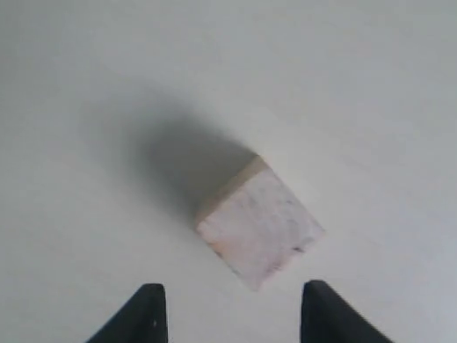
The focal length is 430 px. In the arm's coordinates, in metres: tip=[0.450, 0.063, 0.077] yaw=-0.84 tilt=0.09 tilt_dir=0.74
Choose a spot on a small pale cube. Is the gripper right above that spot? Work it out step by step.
Small pale cube: pixel (254, 223)
Going straight down, the gripper lands at: (231, 242)
Gap right in the picture ≈ 0.009 m
Gap up in the picture ≈ 0.008 m
Picture right, in the arm's axes = (cos(yaw), sin(yaw)) = (cos(-0.84), sin(-0.84)) = (0.667, -0.745)
Picture up, in the arm's axes = (-sin(yaw), cos(yaw)) = (0.745, 0.667)
Move = gap right · picture right + gap up · picture up = 0.009 · (0.667, -0.745) + 0.008 · (0.745, 0.667) = (0.012, -0.001) m
Target = tip + move = (0.450, 0.063) + (0.012, -0.001) = (0.462, 0.062) m
Distance to move = √(0.012² + (-0.001)²) = 0.012 m
Lined up (within 0.02 m)? 0.012 < 0.02, so yes
